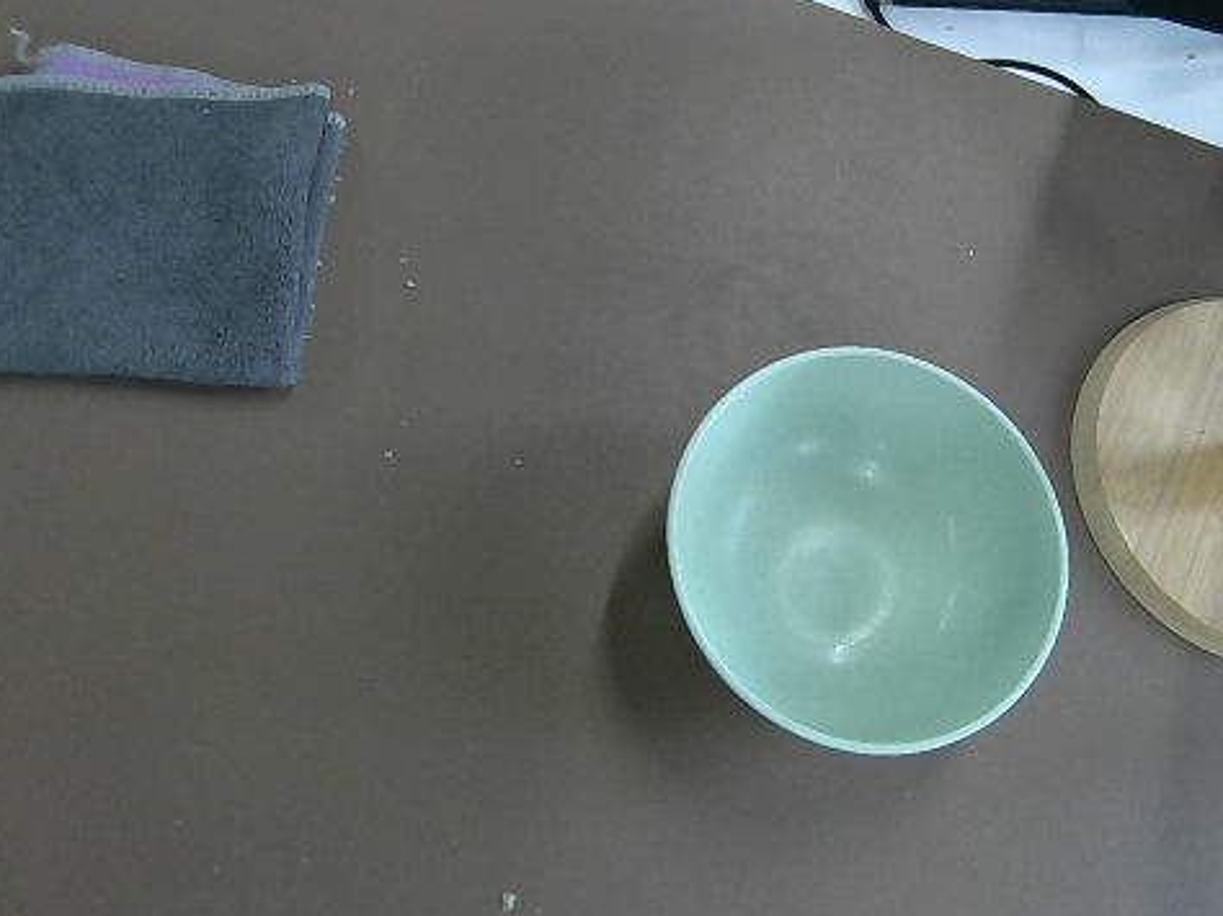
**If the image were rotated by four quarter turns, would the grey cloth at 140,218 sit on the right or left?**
left

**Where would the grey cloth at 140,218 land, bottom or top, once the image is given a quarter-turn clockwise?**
top

